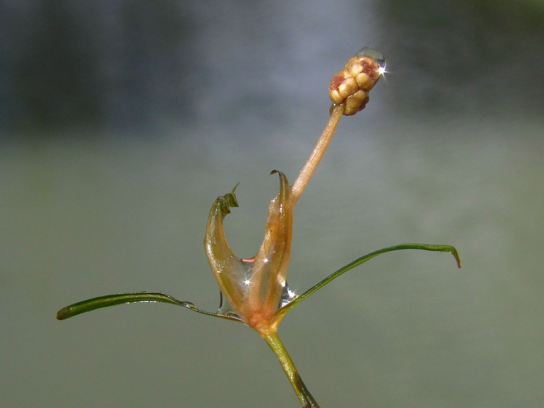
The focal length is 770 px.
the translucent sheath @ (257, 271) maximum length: 12 millimetres
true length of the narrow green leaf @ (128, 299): 14 millimetres
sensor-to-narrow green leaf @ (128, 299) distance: 60 millimetres
